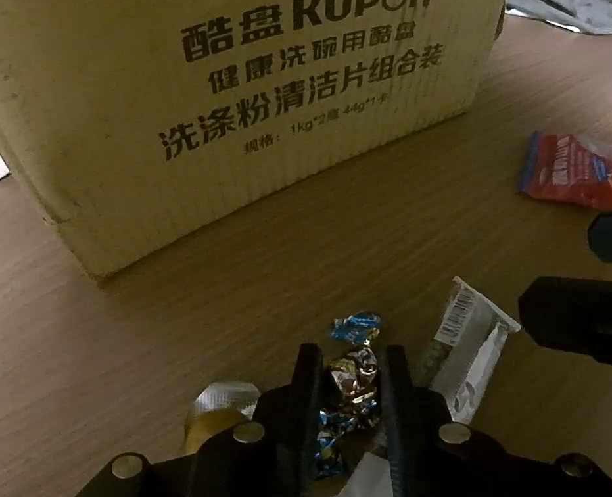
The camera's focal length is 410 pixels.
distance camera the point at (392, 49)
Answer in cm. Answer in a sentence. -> Looking through the camera, the point at (392, 49) is about 15.3 centimetres away.
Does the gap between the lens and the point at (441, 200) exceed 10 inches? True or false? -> False.
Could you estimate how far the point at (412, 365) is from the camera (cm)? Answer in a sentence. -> The point at (412, 365) appears at a camera distance of 13.6 centimetres.
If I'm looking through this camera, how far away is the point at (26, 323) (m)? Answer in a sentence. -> The camera sees the point at (26, 323) at a depth of 0.154 metres.
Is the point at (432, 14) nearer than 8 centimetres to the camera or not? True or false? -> False.
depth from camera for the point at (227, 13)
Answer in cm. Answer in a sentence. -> The camera is separated from the point at (227, 13) by 10.7 centimetres.
